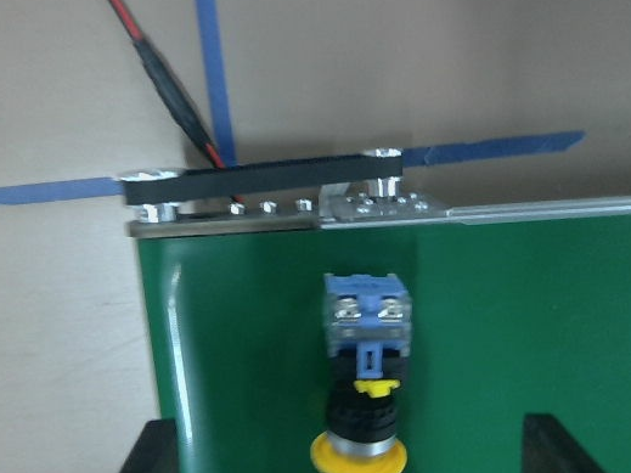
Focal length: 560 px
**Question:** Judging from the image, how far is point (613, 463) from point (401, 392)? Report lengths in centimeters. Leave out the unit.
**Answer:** 10.4

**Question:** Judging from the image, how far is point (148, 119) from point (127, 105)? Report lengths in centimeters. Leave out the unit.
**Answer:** 1.3

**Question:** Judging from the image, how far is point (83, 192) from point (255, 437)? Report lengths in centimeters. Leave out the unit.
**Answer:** 15.6

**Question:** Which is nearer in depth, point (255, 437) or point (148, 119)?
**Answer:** point (255, 437)

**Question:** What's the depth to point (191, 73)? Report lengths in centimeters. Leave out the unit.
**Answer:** 28.6

